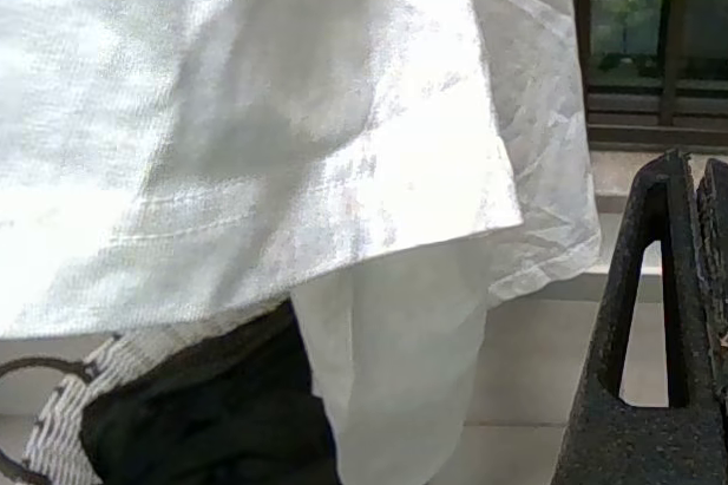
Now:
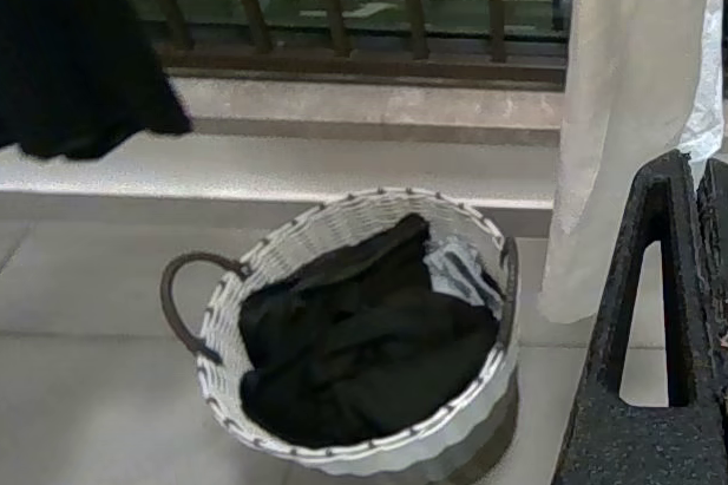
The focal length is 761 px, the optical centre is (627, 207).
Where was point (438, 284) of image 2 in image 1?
[320, 384]
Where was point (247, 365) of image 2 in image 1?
[89, 481]
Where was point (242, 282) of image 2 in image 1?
[87, 384]
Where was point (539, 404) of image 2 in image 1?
out of view
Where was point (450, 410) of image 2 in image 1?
out of view
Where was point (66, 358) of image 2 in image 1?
out of view
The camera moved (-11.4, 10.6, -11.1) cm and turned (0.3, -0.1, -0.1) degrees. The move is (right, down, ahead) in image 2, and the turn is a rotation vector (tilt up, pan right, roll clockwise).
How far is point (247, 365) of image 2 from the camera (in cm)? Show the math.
In image 1: (89, 481)
Lens distortion: small
Corrected for the turn = (89, 481) rotated by (-0.3, 0.1, 0.1) degrees = (89, 484)
Shift in x = 89 - 247 = -158 px
Pixels from centre = 89 - 627 = -538 px
Depth = (focal length * move right - pixels from centre * move ahead) / shift = (761 * (-11.4) - (-538) * (-11.1)) / (-158) = (-8675.4 - 5971.8) / (-158) = -14647.2 / (-158) = 92.7 cm
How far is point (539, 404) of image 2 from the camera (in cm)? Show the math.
In image 1: out of view, so can't triangulate
Depth by eye ≈ 119.7 cm
